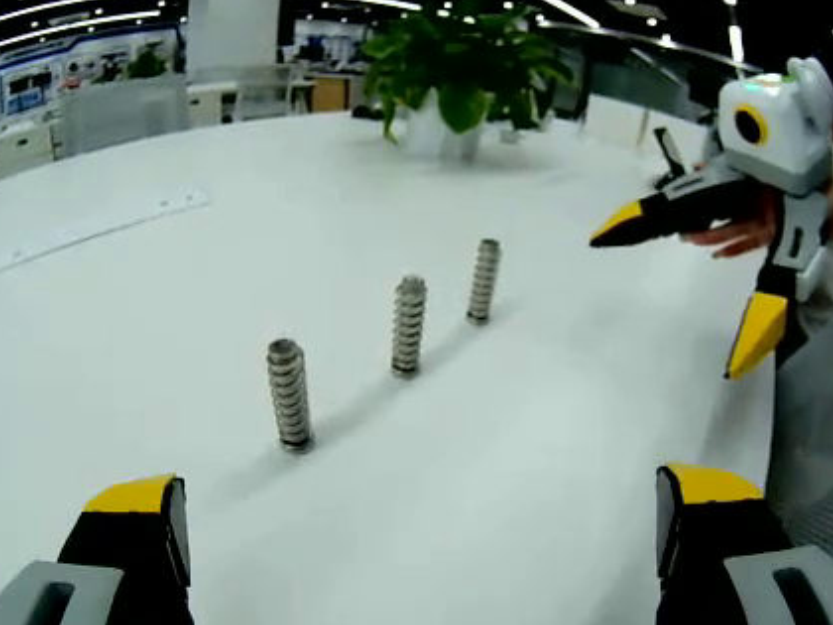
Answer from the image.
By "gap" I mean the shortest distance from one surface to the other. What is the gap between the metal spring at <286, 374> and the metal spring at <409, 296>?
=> 7 centimeters
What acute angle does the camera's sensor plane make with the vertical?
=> 33°
